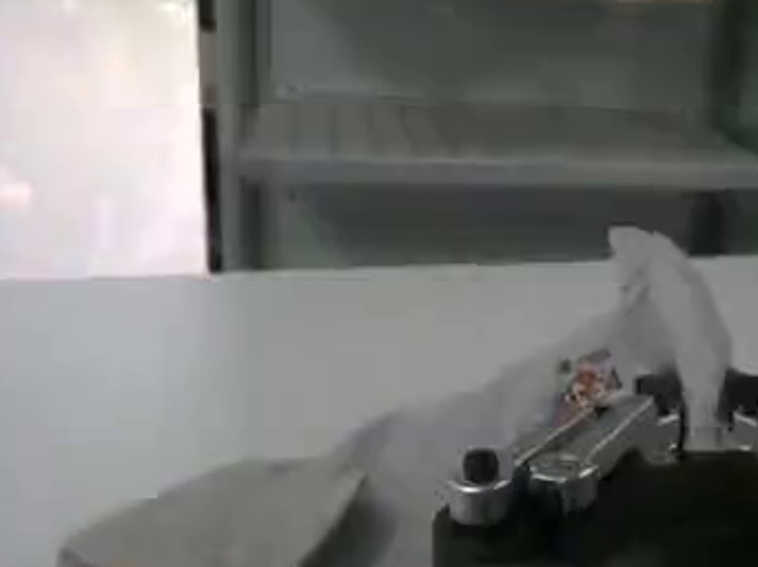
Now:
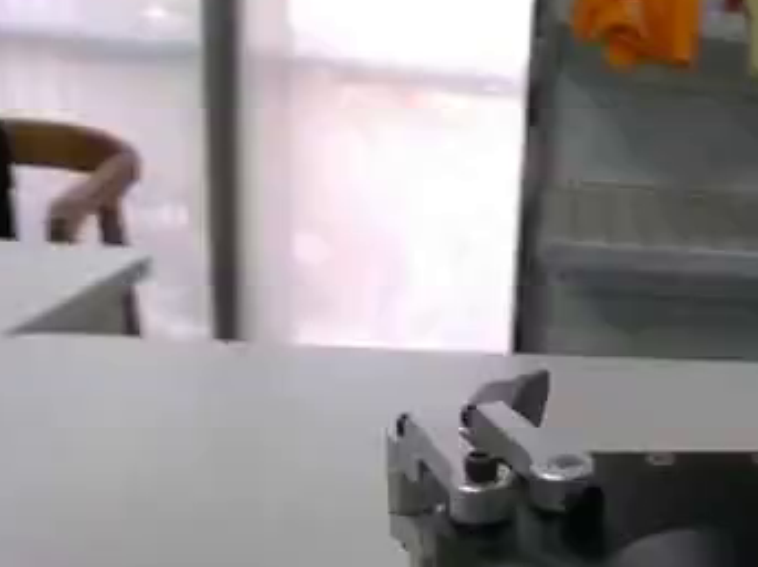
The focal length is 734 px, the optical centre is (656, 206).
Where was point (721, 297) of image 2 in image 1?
[472, 211]
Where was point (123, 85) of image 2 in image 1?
out of view
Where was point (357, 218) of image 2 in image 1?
[15, 139]
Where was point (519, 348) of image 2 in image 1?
[220, 277]
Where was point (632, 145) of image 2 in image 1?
[362, 49]
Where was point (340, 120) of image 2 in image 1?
out of view
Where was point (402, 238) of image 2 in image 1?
[83, 162]
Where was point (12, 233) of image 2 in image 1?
out of view
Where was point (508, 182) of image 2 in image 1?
hidden
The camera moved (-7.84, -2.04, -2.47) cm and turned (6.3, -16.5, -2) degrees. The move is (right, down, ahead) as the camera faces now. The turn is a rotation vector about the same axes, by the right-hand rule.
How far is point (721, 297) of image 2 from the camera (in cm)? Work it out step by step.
Match in image 1: (472, 211)
Lens distortion: small
Corrected for the turn = (472, 211) rotated by (-6.3, 16.5, 2) degrees = (685, 289)
Shift in x = 685 - 721 = -36 px
Pixels from centre = 685 - 656 = 29 px
Depth = (focal length * move right - pixels from centre * move ahead) / shift = (734 * (-7.84) - 29 * (-2.47)) / (-36) = (-5754.56 - (-71.63)) / (-36) = -5682.93 / (-36) = 157.9 cm
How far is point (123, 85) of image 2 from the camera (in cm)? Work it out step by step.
Match in image 1: out of view, so can't triangulate
Depth: about 159.9 cm
